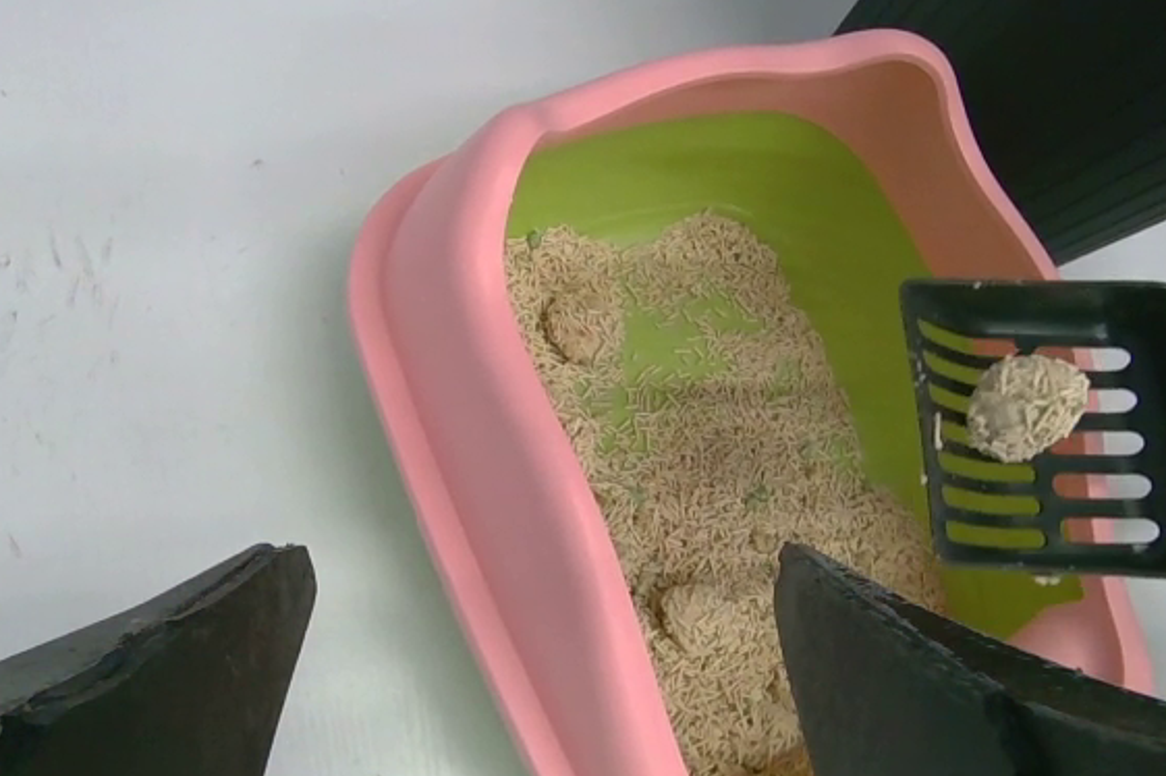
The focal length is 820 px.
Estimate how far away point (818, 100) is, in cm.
34.3
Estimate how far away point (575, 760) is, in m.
0.258
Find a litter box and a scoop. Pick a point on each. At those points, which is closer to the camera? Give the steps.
Litter box: pixel (835, 144), depth ~ 37.3 cm
Scoop: pixel (1102, 501), depth ~ 25.7 cm
Comparison: 25.7 < 37.3
Closer: scoop
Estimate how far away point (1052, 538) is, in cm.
25.6
